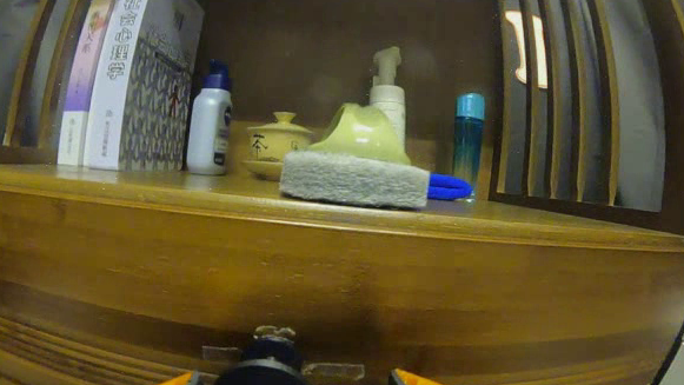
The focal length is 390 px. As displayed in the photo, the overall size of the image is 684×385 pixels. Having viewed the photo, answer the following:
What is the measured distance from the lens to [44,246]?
0.14 meters

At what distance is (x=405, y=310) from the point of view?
0.15m

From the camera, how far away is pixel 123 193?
14.9cm

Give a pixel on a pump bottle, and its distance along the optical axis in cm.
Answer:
[387,88], 42.9 cm

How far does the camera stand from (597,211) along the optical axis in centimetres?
28.7

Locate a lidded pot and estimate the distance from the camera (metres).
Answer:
(280, 137), 0.372 metres

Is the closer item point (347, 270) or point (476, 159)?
point (347, 270)

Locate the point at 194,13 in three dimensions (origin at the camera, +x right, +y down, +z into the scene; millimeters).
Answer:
(-169, -252, 395)

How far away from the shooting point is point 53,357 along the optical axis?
134 millimetres

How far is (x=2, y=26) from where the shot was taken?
53.6 centimetres

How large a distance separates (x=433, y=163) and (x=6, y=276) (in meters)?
0.49

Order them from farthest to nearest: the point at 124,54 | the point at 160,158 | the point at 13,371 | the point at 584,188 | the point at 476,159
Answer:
the point at 476,159, the point at 160,158, the point at 584,188, the point at 124,54, the point at 13,371

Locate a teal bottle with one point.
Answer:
[467, 130]

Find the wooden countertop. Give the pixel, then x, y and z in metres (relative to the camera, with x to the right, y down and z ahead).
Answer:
[97,188], at (-0.109, -0.003, 0.148)

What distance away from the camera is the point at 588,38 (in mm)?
297

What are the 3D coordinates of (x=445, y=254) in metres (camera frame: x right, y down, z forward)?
(0.044, 0.029, 0.156)

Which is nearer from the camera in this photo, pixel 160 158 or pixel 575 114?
pixel 575 114

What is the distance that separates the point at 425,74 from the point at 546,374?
1.500 feet

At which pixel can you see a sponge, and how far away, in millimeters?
(353, 179), 167 millimeters

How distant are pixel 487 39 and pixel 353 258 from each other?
0.52m

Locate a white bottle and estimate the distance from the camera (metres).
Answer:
(210, 126), 0.356 metres

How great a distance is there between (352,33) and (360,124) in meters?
0.38

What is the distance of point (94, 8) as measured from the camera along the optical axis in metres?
0.30
